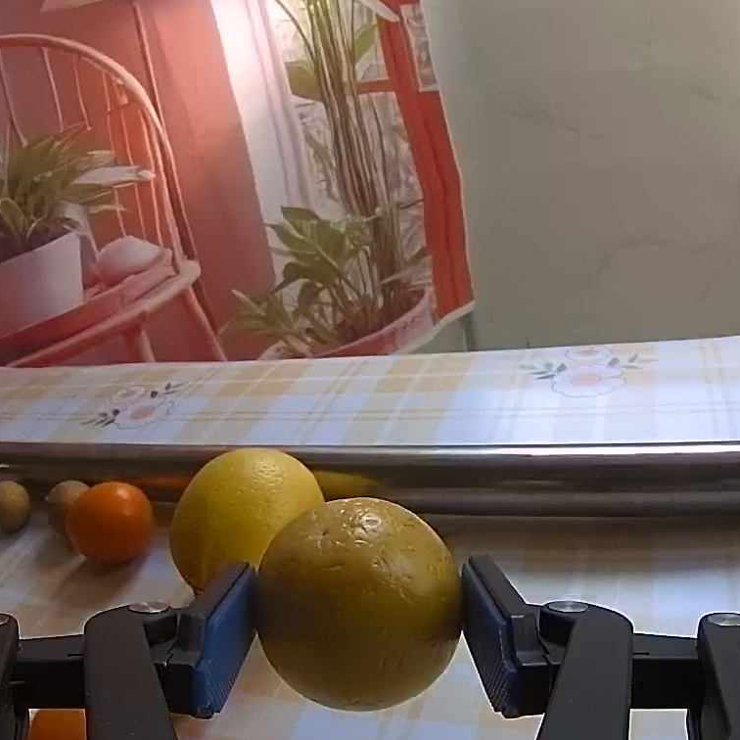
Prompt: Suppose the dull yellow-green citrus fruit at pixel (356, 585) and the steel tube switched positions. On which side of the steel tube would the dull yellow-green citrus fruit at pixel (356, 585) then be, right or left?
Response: right

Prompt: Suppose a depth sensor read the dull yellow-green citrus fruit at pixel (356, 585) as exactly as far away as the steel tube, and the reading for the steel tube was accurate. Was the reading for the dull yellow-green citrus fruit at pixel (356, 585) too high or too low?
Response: too high

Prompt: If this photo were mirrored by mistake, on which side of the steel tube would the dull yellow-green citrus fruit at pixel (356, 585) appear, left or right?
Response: right

